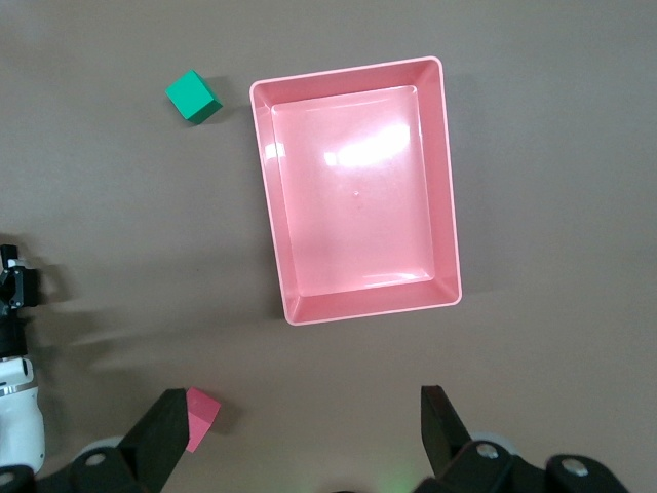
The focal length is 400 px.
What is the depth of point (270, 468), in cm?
68.9
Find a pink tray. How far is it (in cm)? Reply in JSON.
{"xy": [354, 146], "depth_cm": 59.4}
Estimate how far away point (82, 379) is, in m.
0.665
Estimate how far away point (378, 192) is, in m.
0.605
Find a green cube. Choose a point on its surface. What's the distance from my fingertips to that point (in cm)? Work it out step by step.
Where the fingertips would meet: at (304, 392), depth ~ 16.4 cm
Green cube: at (190, 92), depth ~ 53.8 cm
Forward = object depth - fingertip depth = 53.8 - 16.4 = 37.4 cm
Right of the fingertips ~ -18.1 cm
Down from the fingertips ~ -27.1 cm
Straight-line distance = sqrt(forward**2 + right**2 + down**2) = sqrt(37.4**2 + (-18.1)**2 + (-27.1)**2) = 49.6 cm
